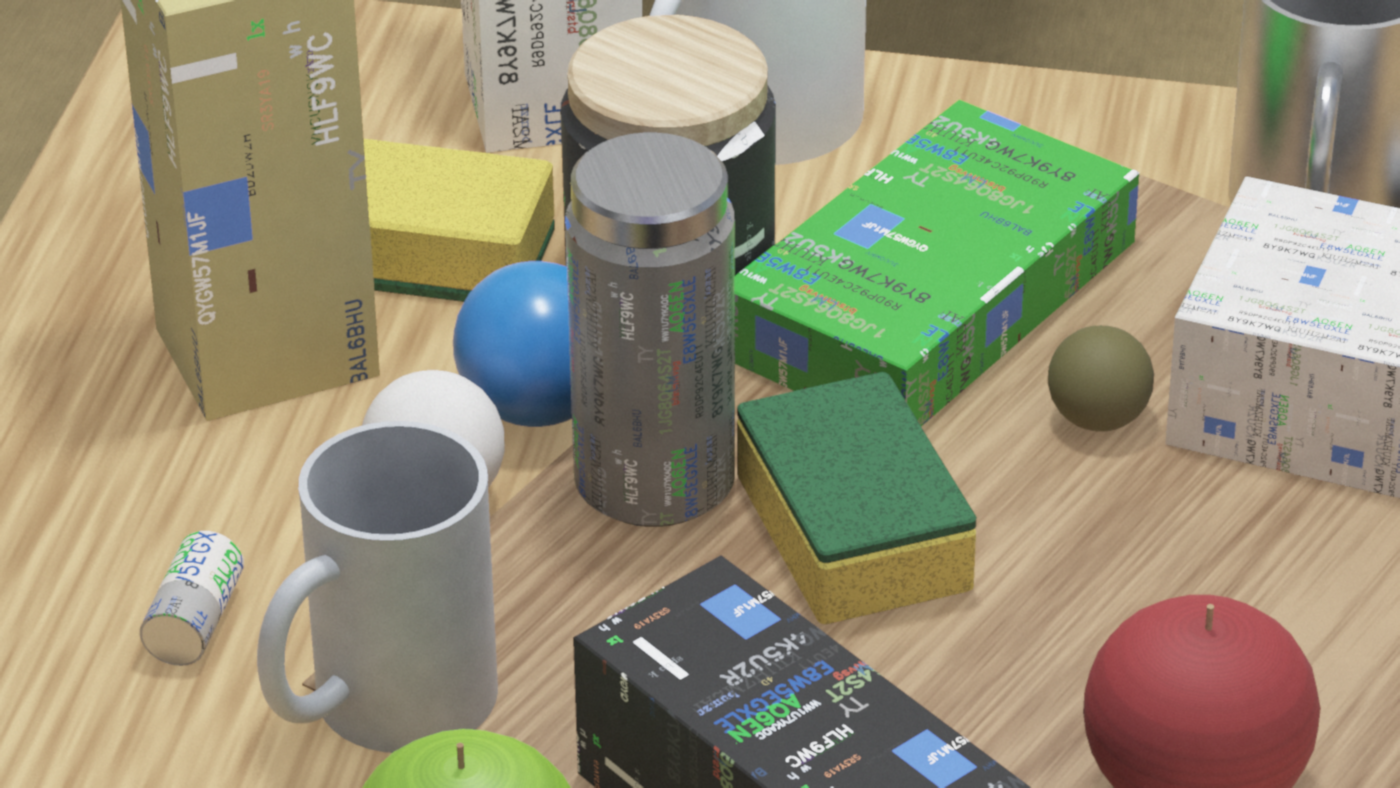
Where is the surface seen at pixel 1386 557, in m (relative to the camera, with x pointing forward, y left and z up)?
(1.639, -0.267, -0.064)

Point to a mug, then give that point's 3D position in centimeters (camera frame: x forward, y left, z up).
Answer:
(390,591), at (150.7, 11.1, -7.1)

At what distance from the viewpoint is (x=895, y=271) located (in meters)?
1.73

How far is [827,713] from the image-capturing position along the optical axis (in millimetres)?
1470

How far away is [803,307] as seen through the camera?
1707 mm

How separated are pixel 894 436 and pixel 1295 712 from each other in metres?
0.23

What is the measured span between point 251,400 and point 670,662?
0.30 metres

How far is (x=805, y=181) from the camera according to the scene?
184.5 cm

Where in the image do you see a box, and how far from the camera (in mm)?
(935, 260), 1731 mm

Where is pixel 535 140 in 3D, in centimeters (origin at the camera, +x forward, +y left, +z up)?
(186.4, 7.3, 11.2)

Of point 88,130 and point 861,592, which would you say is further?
point 88,130

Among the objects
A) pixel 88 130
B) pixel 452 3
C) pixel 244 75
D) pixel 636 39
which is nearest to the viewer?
pixel 244 75

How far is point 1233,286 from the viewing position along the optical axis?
1.67 metres

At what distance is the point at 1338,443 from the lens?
1661mm

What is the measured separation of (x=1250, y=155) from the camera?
5.887ft

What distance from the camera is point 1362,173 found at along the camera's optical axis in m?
1.78

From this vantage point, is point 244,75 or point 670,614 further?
point 244,75

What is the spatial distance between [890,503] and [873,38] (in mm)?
1570

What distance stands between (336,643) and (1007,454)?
1.010 ft
